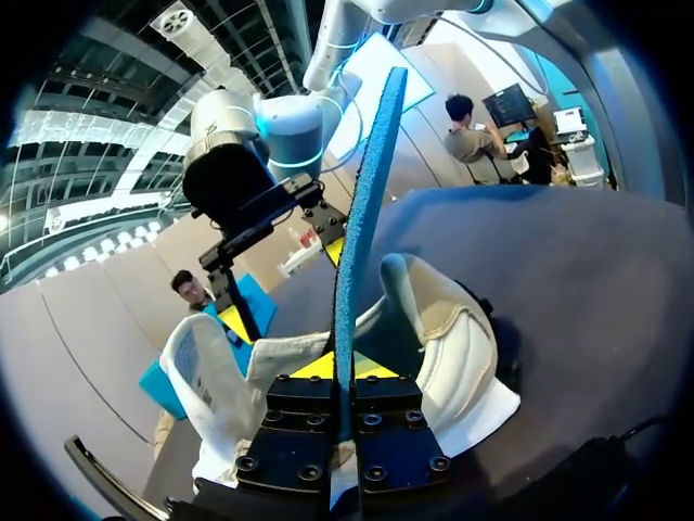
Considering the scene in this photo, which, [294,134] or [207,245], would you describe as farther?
[207,245]

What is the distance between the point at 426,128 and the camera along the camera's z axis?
1724 millimetres

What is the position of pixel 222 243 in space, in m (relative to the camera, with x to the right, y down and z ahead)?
(-0.113, -0.021, 0.190)

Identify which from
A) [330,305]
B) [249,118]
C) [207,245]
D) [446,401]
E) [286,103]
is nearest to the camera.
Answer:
[446,401]

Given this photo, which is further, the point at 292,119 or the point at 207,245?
the point at 207,245

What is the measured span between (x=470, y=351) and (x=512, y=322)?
10.6cm

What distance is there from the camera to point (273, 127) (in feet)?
0.881

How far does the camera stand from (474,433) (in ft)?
0.300

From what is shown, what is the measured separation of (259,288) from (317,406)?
0.649 meters

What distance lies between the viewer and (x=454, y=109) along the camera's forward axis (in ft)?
4.060

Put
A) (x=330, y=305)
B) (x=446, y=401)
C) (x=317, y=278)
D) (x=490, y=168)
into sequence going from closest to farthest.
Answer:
(x=446, y=401), (x=330, y=305), (x=317, y=278), (x=490, y=168)

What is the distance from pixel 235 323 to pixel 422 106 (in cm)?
220.2

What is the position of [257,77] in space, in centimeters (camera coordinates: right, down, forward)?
(-230.8, -496.6, 419.3)

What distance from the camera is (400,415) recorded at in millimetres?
62

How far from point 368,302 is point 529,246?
248 millimetres

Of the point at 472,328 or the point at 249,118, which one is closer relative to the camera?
the point at 472,328

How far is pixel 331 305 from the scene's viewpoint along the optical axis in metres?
0.440

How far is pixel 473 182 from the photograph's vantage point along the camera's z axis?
1.843 meters

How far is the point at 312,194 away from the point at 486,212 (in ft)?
1.053

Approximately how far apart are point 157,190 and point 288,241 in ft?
20.204

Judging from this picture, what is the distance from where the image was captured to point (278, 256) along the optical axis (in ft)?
8.205

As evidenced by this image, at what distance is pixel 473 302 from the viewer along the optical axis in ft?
0.338

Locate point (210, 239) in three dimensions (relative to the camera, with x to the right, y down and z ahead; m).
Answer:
(-1.559, -0.309, 2.334)
